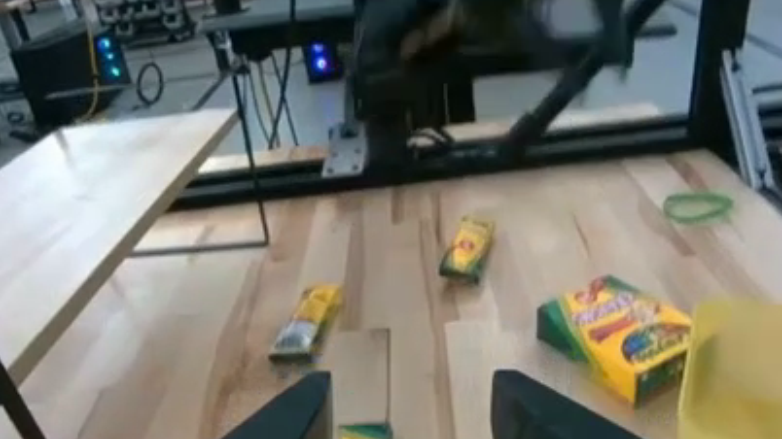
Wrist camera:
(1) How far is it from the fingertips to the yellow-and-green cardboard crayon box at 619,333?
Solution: 0.363 meters
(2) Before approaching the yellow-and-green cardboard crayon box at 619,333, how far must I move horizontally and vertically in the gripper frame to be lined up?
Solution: right 0.167 meters and down 0.124 meters
